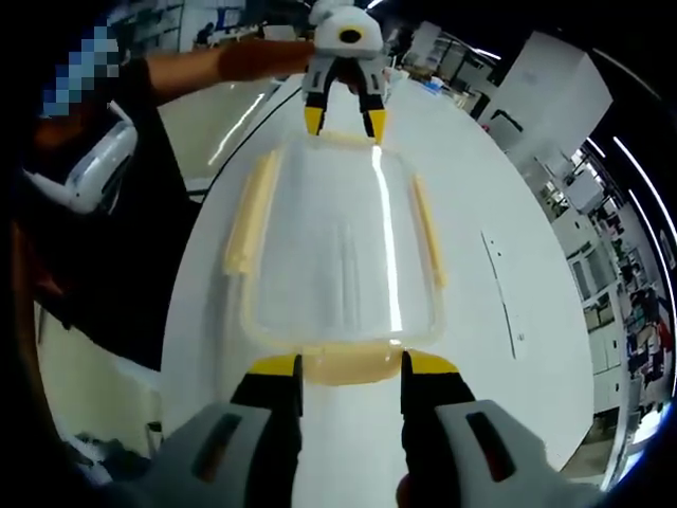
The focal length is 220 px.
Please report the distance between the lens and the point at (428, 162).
55.1 centimeters

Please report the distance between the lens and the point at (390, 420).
22.0 centimeters

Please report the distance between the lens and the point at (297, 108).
54.0 centimeters

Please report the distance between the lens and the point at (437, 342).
29.2 centimeters

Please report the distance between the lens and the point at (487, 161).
74.0 centimeters

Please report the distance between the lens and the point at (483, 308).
34.8 centimeters

